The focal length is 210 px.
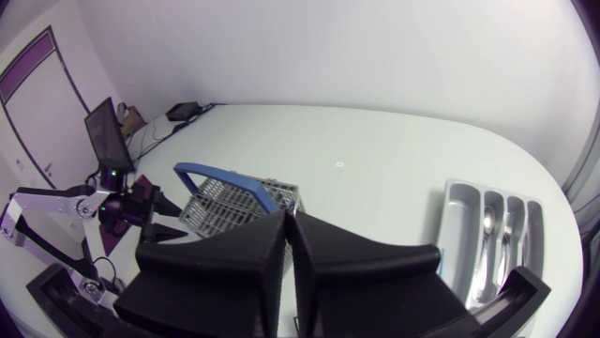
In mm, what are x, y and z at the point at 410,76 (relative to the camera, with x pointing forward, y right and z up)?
(540, 359, 247)

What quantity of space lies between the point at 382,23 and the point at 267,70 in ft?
1.53

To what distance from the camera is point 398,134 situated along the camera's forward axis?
558 millimetres

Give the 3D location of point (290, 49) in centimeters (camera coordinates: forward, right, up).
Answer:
(66.8, -0.4, 37.4)

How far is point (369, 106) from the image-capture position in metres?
0.69

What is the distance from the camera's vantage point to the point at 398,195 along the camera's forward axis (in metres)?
0.42

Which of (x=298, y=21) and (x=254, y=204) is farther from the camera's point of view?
(x=298, y=21)

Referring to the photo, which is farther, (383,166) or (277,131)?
(277,131)

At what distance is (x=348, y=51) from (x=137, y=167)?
1.07m

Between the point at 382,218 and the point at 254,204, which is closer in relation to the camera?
the point at 254,204

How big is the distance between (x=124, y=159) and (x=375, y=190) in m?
1.07

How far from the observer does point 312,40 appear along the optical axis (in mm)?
609

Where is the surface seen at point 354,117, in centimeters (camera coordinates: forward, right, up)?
(67.1, 20.8, 13.2)

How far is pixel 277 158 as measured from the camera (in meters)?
0.62

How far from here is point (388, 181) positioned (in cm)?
45.9

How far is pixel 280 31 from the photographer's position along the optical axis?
62.7cm

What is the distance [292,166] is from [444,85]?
52.8 cm

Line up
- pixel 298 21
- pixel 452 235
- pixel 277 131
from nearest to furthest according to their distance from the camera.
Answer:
pixel 452 235, pixel 298 21, pixel 277 131

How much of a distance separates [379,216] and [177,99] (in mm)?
1371

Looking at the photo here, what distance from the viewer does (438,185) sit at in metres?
0.41

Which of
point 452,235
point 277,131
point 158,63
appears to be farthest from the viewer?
point 158,63

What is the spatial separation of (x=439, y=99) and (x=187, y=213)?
0.75 m

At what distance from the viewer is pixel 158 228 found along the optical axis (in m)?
0.34
